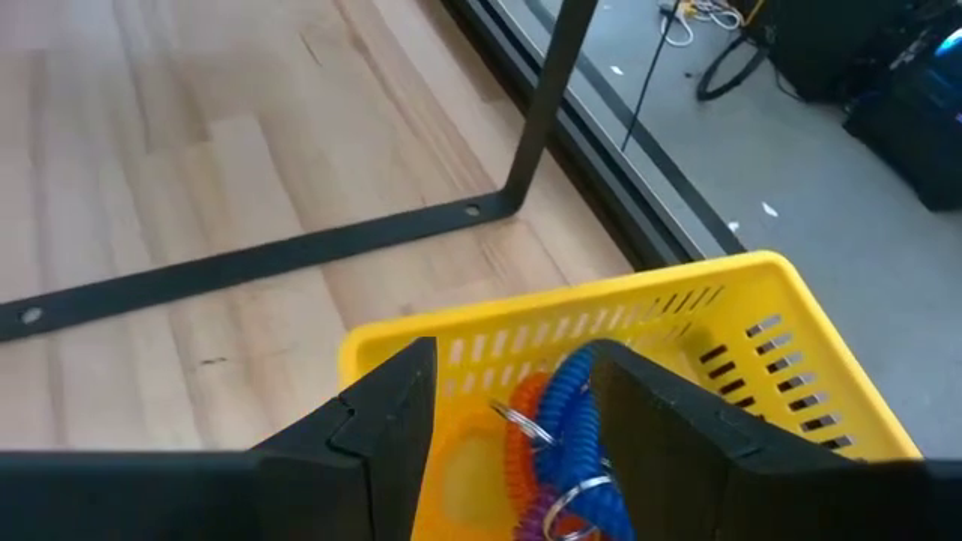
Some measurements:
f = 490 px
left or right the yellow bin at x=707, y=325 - right
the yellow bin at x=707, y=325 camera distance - 19 cm
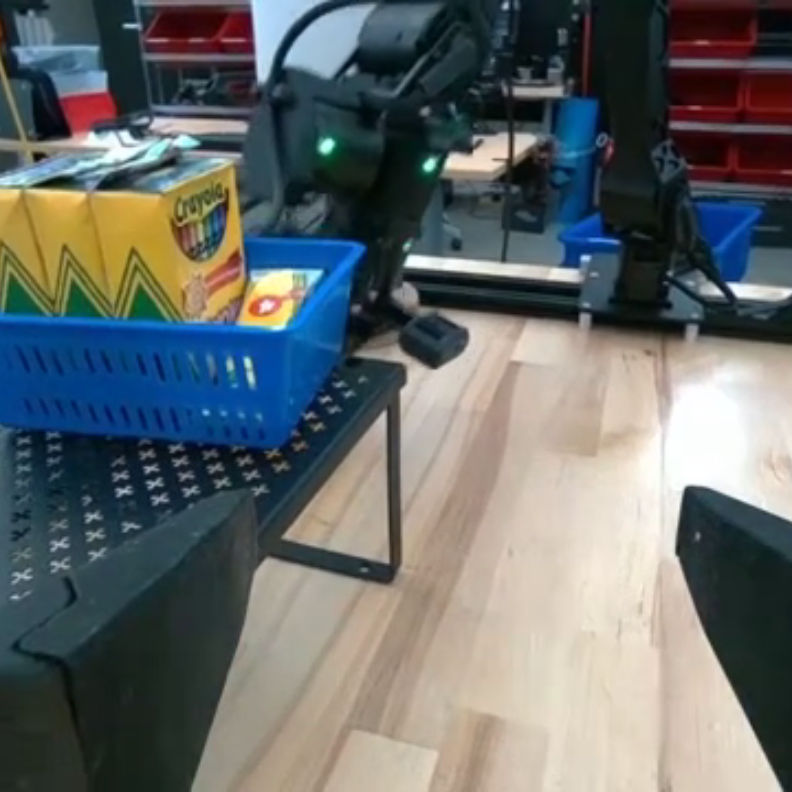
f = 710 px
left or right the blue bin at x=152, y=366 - left
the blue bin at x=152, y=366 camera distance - 27 cm
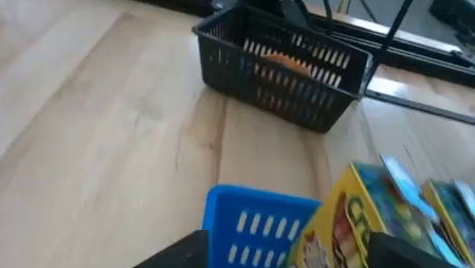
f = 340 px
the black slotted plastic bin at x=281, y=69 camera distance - 29 cm
